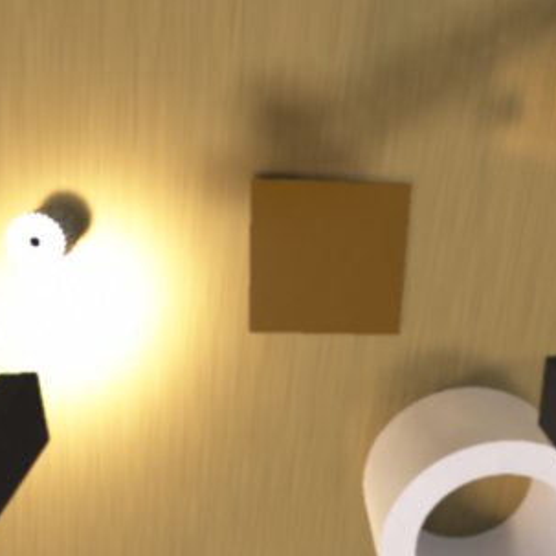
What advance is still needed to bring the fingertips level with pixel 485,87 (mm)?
Roughly 164 millimeters
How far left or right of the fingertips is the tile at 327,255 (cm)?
1.7 centimeters to the right
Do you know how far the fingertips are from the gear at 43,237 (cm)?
Roughly 17.5 centimeters
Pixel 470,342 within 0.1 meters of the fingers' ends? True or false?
False
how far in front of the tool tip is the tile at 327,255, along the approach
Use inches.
Roughly 6.0 inches
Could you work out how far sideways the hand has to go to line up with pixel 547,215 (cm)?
12.3 centimeters to the right
